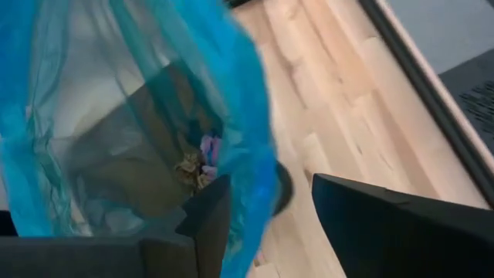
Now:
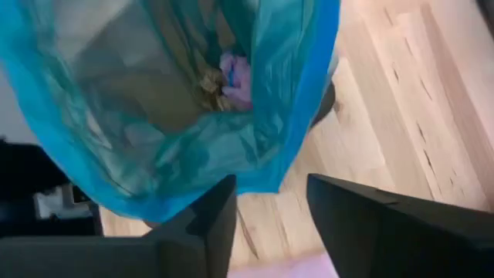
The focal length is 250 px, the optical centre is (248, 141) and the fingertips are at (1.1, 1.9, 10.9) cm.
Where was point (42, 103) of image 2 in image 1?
[31, 201]
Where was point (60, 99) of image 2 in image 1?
[48, 195]
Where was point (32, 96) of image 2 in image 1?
[22, 197]
